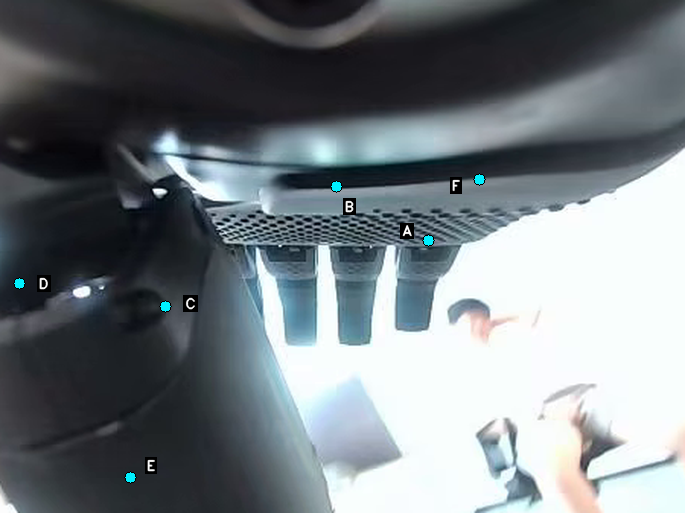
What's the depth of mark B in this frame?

roughly 2.7 in

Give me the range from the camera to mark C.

roughly 2.3 in

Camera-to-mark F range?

roughly 2.5 in

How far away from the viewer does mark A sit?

roughly 4.0 in

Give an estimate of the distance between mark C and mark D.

roughly 0.8 in

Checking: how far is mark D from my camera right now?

roughly 2.3 in

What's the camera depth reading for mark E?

roughly 2.4 in

